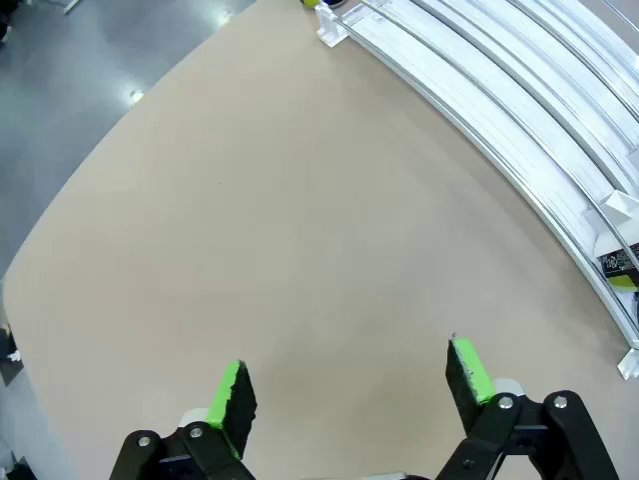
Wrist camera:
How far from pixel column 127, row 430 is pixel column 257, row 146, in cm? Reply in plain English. Straight line: 28 centimeters.
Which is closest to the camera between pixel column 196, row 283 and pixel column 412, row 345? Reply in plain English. Pixel column 412, row 345 is closer to the camera.
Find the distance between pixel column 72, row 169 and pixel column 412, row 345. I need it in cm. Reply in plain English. Estimated: 185 centimeters.
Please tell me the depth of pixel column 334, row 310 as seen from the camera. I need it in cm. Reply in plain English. Approximately 24 centimeters.
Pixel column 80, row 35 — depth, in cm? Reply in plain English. The camera is 169 centimeters from pixel column 80, row 35.
